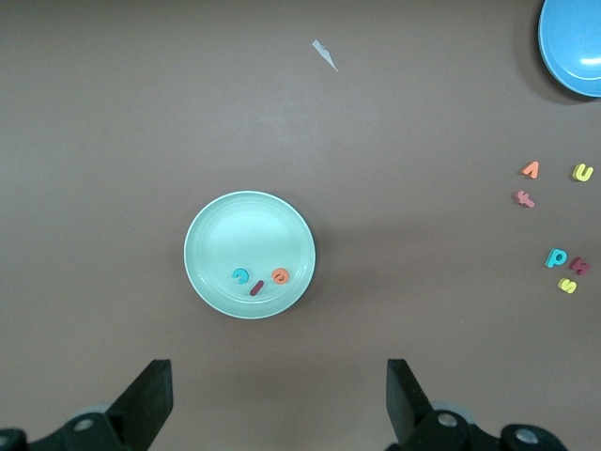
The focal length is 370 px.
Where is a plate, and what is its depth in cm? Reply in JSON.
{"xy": [247, 235], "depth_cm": 56.4}
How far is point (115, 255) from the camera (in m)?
0.571
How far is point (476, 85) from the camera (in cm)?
53.8
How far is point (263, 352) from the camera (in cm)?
60.0
